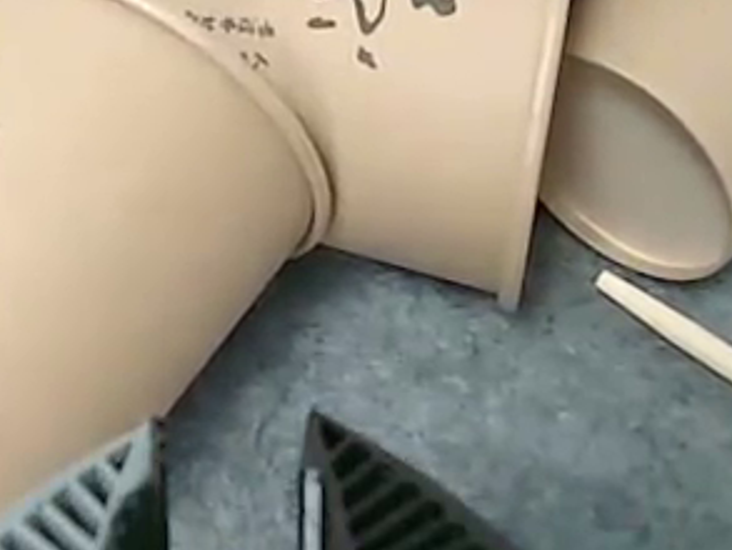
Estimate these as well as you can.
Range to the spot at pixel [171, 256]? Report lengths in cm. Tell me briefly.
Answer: That's 15.5 cm.
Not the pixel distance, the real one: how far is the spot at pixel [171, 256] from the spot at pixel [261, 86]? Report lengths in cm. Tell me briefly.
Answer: Around 2.7 cm, point to point.
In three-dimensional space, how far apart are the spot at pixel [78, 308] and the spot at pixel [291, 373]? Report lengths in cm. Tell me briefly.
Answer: Somewhere around 5.7 cm.
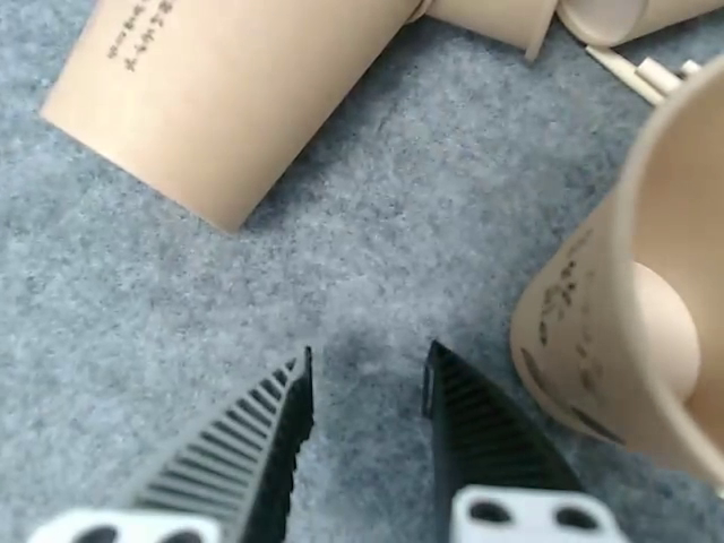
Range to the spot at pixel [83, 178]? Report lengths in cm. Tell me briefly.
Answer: That's 14.6 cm.
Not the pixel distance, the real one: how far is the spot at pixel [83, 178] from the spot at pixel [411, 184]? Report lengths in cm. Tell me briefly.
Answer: Around 9.4 cm, point to point.
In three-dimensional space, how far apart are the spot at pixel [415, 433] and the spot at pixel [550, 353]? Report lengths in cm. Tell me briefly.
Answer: Somewhere around 4.6 cm.
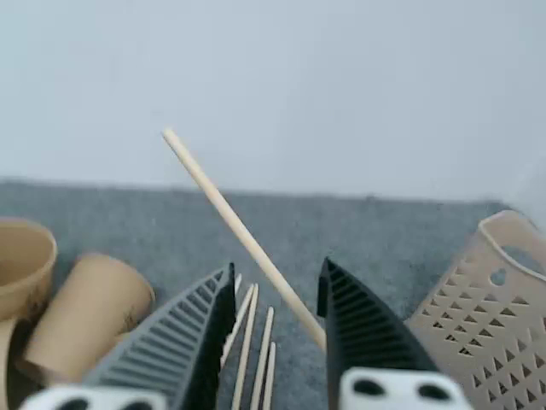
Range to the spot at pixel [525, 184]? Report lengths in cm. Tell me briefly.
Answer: That's 74.1 cm.
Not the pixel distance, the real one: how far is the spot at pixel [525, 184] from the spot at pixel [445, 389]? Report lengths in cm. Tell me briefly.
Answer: Around 81.4 cm, point to point.
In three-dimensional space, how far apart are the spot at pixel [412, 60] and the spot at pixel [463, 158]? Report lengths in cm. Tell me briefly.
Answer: Somewhere around 23.4 cm.
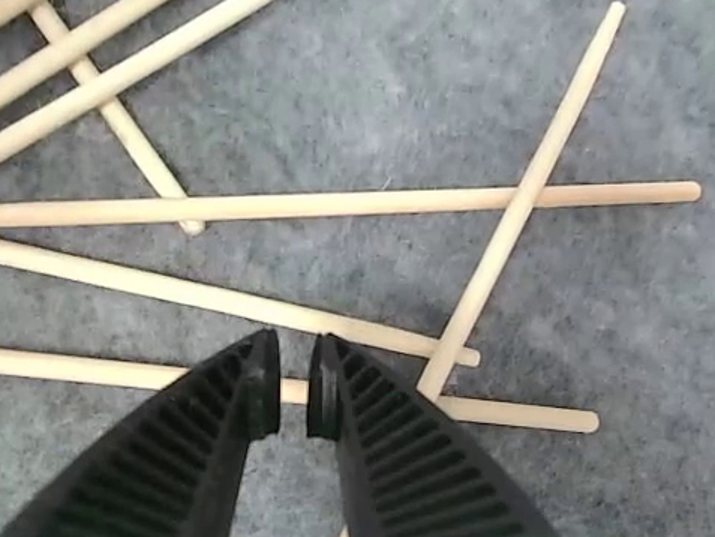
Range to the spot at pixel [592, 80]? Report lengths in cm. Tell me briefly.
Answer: That's 18.9 cm.
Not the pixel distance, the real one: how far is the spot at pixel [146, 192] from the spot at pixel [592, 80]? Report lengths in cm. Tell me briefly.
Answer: Around 12.4 cm, point to point.
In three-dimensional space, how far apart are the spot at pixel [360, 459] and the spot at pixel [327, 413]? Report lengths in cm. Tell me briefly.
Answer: Somewhere around 2.2 cm.
